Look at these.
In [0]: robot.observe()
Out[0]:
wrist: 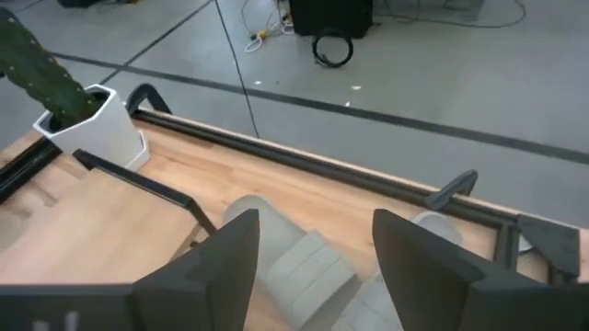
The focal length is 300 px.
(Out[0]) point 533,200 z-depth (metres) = 1.30
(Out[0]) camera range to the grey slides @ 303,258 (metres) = 0.35
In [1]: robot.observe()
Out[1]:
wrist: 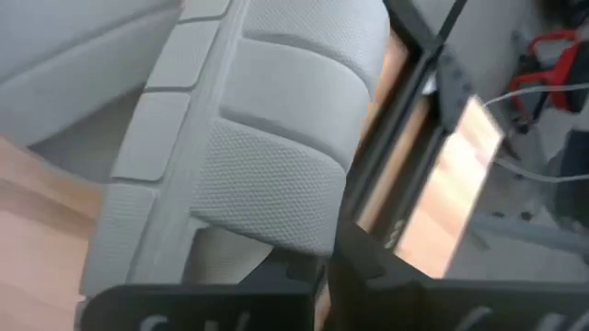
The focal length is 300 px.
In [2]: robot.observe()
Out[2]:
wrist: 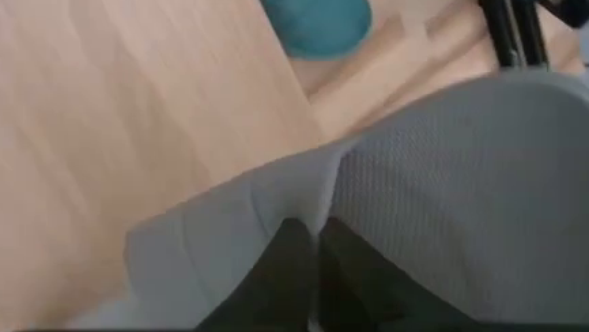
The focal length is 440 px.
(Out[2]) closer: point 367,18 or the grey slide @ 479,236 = grey slide @ 479,236
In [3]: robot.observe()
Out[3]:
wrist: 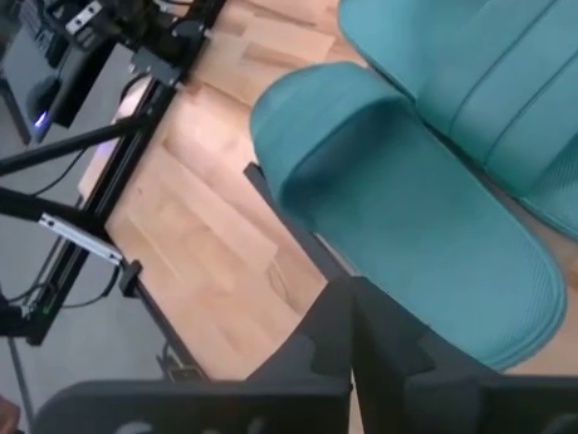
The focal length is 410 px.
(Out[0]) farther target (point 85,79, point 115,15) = point 115,15
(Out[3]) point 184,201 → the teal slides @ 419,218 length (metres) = 0.50
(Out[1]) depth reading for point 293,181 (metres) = 0.08
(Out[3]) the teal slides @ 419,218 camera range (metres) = 0.23
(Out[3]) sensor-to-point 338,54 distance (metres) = 0.54
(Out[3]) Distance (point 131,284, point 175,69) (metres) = 0.39
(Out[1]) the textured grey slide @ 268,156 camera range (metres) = 0.08
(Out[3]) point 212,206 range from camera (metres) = 0.62
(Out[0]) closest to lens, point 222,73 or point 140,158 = point 140,158
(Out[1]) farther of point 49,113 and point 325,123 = point 49,113
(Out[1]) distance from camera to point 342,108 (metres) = 0.08
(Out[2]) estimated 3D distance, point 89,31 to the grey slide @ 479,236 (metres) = 0.31
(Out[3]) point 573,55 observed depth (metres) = 0.17
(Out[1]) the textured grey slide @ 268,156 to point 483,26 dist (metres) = 2.20
